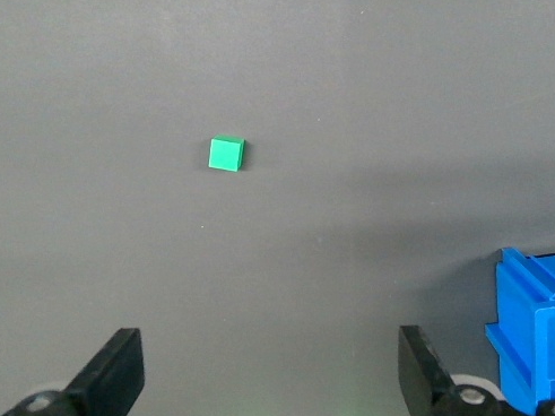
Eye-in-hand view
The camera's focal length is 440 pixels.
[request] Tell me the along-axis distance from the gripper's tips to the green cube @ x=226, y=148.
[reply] 14.8 inches
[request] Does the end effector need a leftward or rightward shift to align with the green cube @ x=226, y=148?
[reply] Left
